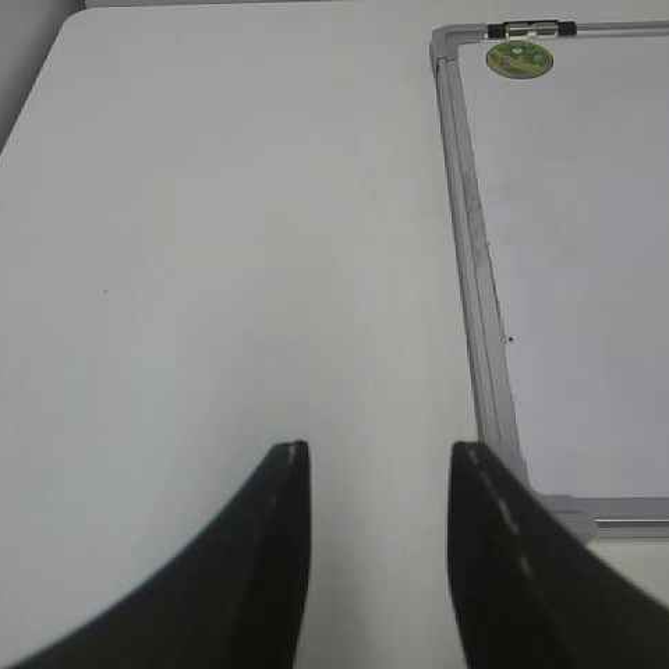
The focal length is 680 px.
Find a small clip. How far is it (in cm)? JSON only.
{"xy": [534, 28], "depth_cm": 63.1}
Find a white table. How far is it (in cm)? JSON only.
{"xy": [188, 251], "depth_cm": 48.2}
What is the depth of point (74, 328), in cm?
44.3
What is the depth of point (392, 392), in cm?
40.4
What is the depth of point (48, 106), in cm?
59.7
